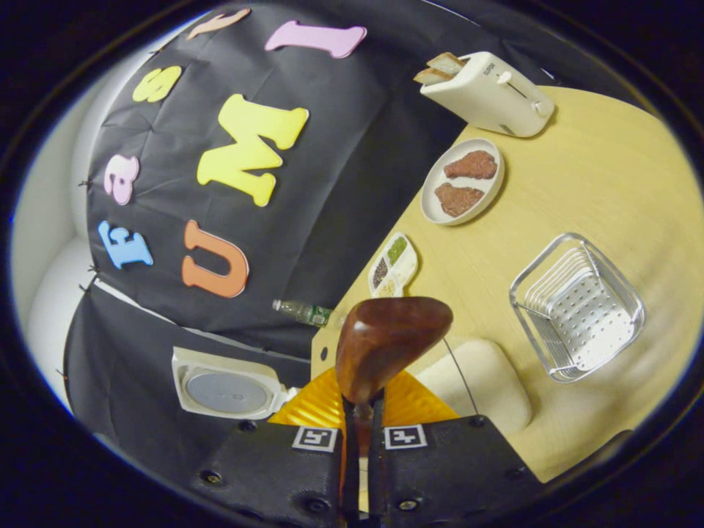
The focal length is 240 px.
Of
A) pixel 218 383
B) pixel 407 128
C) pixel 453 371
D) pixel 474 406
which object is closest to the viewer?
pixel 474 406

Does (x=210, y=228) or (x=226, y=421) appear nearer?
(x=210, y=228)

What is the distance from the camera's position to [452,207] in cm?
38.8

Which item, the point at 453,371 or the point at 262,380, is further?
the point at 262,380

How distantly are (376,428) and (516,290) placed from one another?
0.811 feet

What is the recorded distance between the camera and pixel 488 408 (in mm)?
164

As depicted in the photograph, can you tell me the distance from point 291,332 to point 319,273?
1.324ft

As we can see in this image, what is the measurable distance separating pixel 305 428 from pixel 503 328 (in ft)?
0.833

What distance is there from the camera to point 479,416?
6.1 cm

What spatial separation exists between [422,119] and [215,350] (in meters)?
1.212

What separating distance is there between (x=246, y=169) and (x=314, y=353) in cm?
78.2

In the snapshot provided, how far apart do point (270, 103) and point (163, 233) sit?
0.696 meters

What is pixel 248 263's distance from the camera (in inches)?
31.84

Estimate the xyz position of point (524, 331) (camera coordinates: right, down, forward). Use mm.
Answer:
(187, 82, 194)

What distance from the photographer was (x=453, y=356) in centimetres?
25.6

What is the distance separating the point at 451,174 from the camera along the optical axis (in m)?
0.413

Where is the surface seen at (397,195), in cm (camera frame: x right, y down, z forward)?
(13.2, -22.6, 64.8)

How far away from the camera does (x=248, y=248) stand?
0.779 meters

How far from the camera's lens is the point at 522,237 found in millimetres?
243

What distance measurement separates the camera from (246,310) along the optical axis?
0.918m

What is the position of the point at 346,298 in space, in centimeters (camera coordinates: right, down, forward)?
(-1.8, 12.9, 76.3)

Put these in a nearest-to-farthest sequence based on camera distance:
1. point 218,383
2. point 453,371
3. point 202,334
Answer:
point 453,371
point 218,383
point 202,334

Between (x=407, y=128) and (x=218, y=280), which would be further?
(x=218, y=280)
